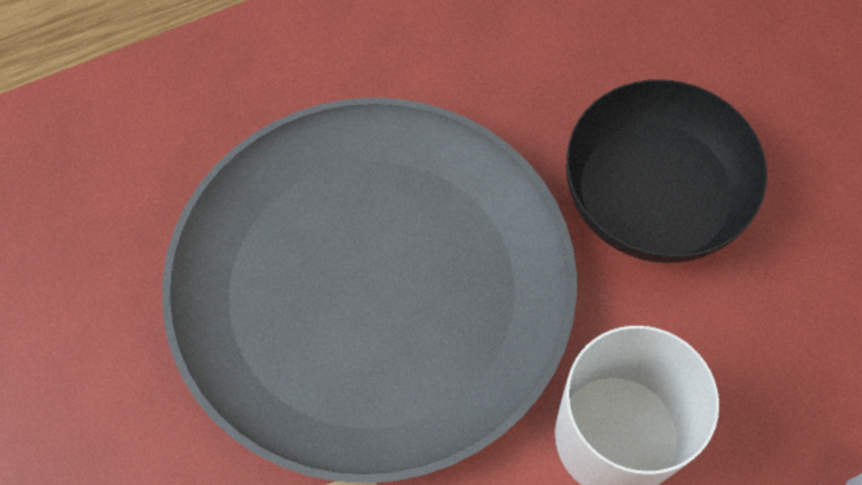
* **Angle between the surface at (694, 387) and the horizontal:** 88°
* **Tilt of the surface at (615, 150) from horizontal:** 0°
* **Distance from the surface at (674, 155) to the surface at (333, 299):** 9.2 in
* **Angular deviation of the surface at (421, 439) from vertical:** 64°
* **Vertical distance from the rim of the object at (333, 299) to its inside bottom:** 0.8 in
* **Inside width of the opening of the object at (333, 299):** 9.1 in
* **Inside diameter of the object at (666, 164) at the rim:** 4.6 in
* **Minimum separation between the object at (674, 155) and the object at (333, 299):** 0.4 in
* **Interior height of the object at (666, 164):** 1.3 in
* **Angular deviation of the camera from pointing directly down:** 24°
